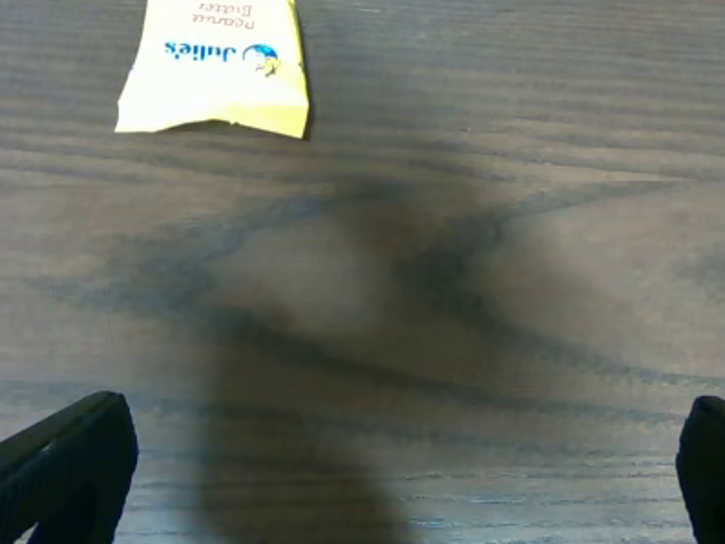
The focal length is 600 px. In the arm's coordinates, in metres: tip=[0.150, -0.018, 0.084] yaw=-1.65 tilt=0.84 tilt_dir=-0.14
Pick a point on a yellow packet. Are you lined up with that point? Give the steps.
Yellow packet: pixel (218, 70)
Going straight down, the gripper lands at: (376, 439)
Gap right in the image ≈ -0.059 m
Gap up in the image ≈ 0.119 m
Image right, in the arm's axes = (cos(yaw), sin(yaw)) = (cos(-1.65), sin(-1.65)) = (-0.079, -0.997)
Image up, in the arm's axes = (-sin(yaw), cos(yaw)) = (0.997, -0.079)
Move = gap right × image right + gap up × image up = -0.059 × (-0.079, -0.997) + 0.119 × (0.997, -0.079) = (0.123, 0.049) m
Target = tip + move = (0.150, -0.018) + (0.123, 0.049) = (0.273, 0.031) m
Length of the move = √(0.123² + 0.049²) = 0.132 m
Lined up (within 0.02 m)? 0.132 ≥ 0.02, so no
